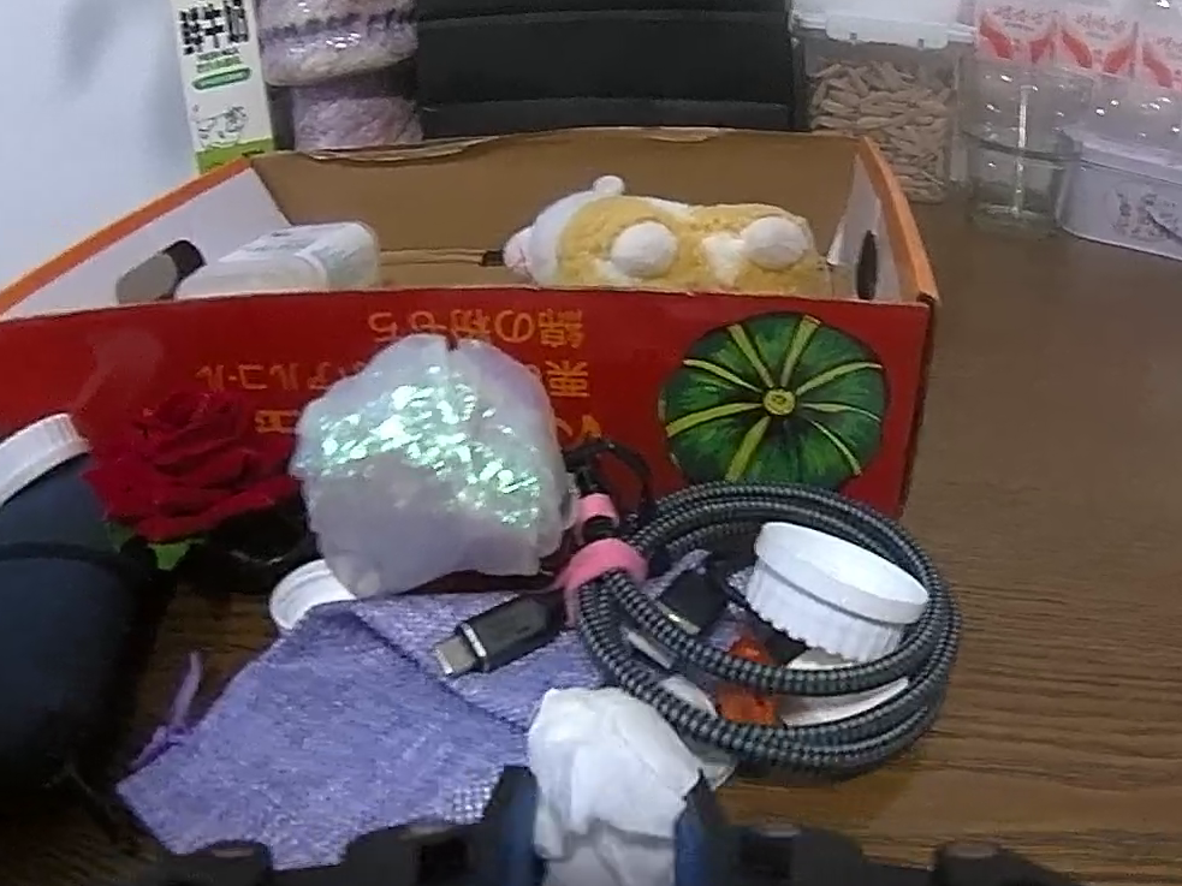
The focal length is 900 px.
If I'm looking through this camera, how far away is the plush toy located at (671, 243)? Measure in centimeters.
30.3 cm

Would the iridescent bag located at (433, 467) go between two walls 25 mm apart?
no

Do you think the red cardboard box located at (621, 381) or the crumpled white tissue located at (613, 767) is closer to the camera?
the crumpled white tissue

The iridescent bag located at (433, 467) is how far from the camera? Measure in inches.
7.1 in

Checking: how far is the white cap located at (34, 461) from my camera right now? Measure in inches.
9.4 in

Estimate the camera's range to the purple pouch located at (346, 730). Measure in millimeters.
190 mm

